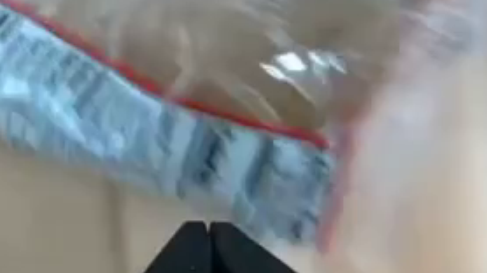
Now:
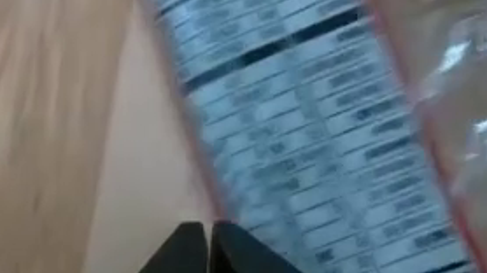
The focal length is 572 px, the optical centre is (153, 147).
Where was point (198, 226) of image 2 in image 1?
on the gripper
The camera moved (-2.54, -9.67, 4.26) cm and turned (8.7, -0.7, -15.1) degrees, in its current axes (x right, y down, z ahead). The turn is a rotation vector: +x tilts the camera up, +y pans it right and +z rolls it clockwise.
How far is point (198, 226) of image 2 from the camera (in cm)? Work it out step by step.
Same point in image 1: it moves with the camera, so can't triangulate
Depth by eye ≈ 10.2 cm
